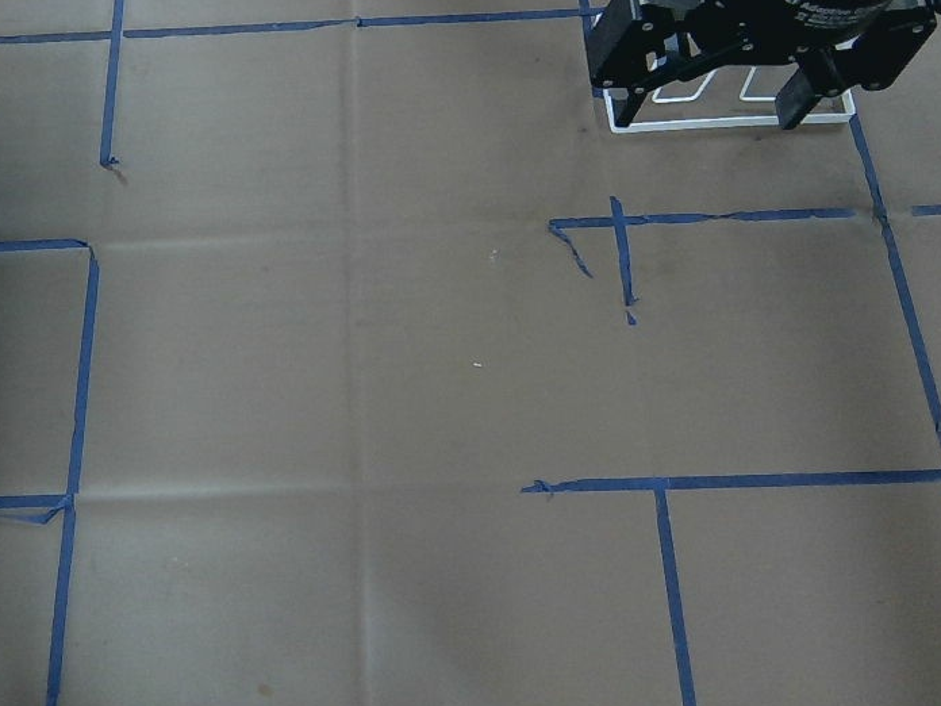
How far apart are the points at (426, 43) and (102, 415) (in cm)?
48.4
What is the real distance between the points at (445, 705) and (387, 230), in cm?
40.0
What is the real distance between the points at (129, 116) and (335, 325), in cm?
30.7
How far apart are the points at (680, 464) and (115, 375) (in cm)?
48.8
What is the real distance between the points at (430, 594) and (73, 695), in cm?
28.9
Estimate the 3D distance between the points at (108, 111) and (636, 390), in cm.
56.9
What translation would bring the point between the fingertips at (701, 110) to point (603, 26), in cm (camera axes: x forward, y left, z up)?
-7.5, 7.6, 3.0
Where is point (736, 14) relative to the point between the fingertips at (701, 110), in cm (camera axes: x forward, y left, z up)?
-11.7, 3.0, 2.5
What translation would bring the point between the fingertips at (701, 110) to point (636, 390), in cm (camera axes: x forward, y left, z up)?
27.8, -5.3, -19.9
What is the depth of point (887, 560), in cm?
74.1
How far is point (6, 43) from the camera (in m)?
1.00
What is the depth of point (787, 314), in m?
0.83
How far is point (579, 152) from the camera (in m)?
0.91
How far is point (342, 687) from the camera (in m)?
0.72
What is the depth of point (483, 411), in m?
0.81
